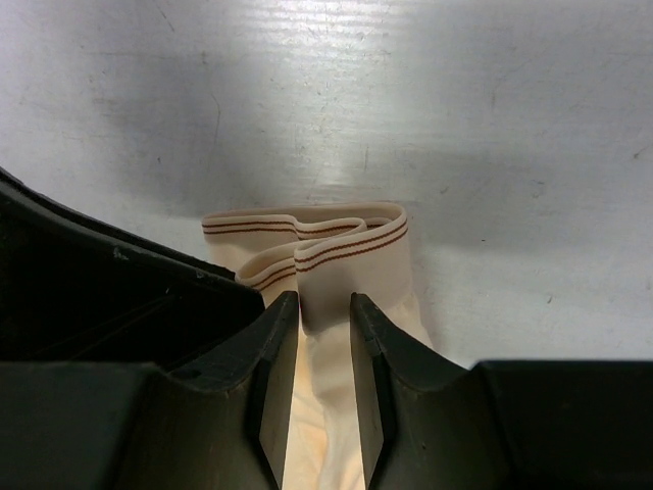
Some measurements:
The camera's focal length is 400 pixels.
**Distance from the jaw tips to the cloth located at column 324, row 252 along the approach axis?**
1.2 cm

